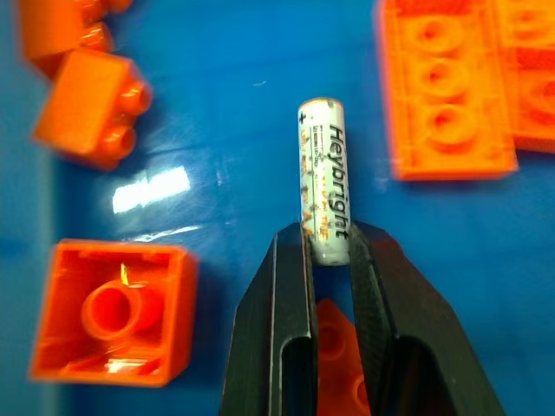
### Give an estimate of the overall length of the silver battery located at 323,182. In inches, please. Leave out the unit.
2.0

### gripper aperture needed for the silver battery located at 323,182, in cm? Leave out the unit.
1.4

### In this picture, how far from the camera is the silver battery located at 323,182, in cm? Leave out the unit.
9.9

